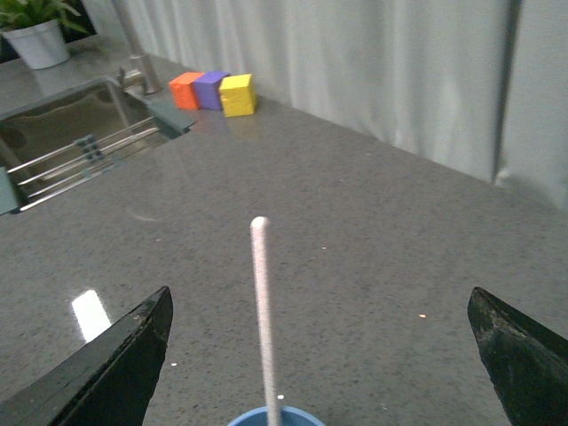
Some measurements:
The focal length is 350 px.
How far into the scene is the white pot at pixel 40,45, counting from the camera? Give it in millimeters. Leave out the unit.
1249
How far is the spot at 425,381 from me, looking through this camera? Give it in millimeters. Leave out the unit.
294
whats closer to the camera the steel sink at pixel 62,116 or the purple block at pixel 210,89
purple block
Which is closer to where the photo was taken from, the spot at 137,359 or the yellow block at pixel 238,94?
spot at 137,359
